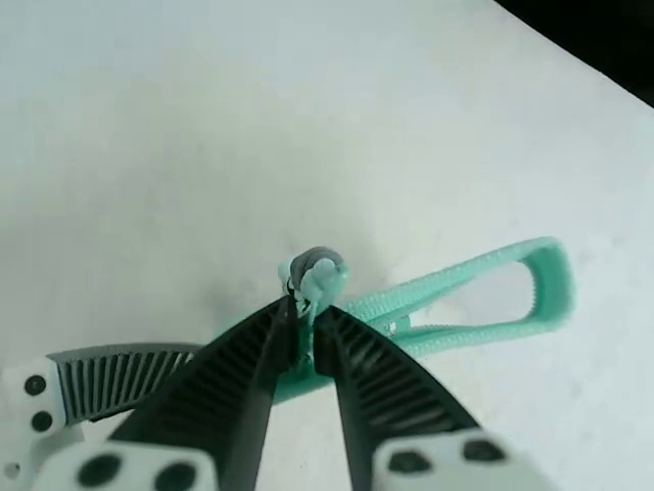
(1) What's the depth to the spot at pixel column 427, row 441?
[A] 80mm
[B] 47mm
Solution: A
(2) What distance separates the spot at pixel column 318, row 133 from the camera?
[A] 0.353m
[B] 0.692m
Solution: A
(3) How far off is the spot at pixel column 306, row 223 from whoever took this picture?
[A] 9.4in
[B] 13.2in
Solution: B
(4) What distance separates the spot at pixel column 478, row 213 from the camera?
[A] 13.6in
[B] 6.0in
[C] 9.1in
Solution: A
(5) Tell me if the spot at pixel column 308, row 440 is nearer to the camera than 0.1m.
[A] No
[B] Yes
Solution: A
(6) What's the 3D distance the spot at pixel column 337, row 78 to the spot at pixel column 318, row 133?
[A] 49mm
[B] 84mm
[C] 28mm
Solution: A
